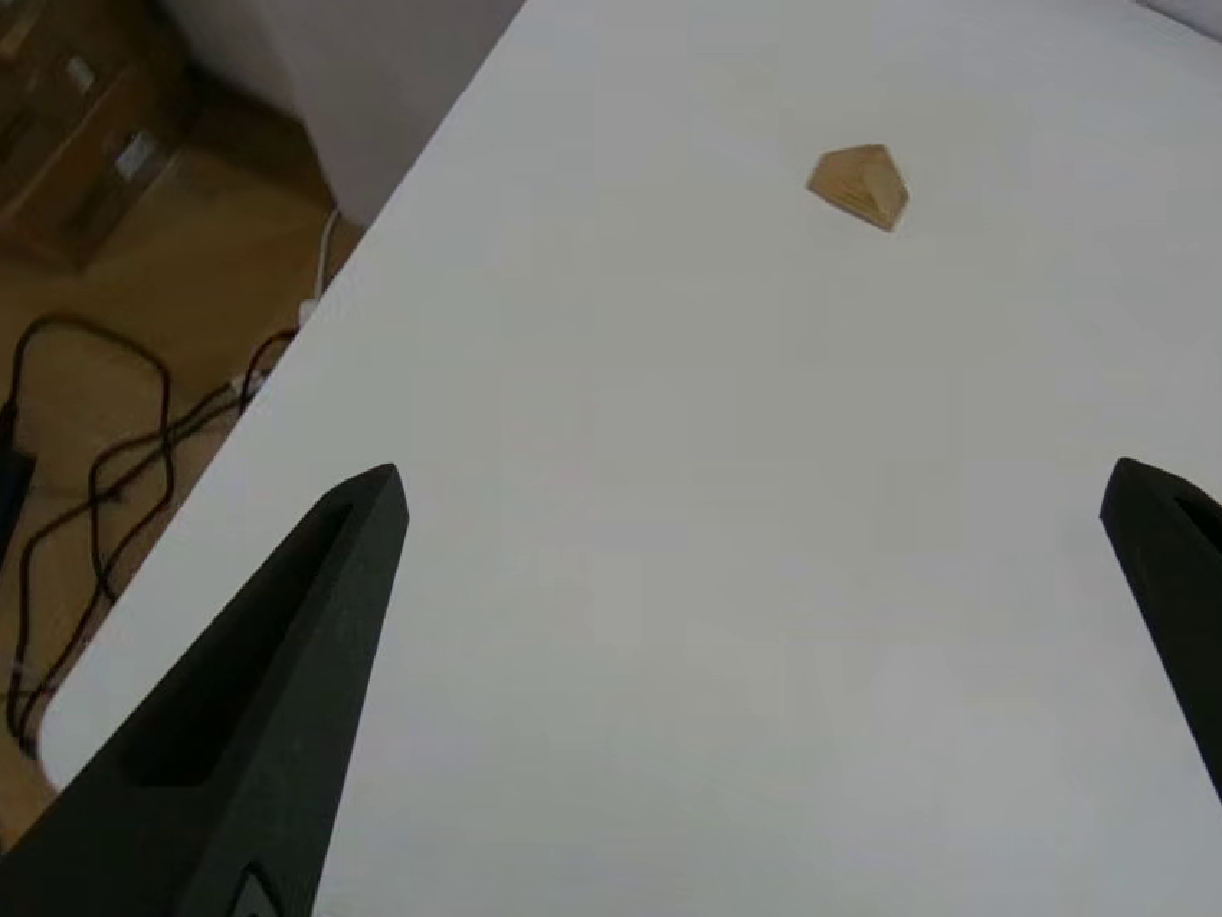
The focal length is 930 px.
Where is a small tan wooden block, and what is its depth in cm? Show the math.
Location: (855, 177)
Edges: (822, 157), (907, 199)
Size in pixels = √((907 - 822)² + (199 - 157)²) = 95 px
True size ≈ 4.7 cm
Depth = focal length × true size / size in pixels = 930 × 4.7 / 95 = 46.0 cm
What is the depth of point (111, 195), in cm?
114.5
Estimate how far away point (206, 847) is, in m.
0.068
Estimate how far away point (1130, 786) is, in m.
0.401
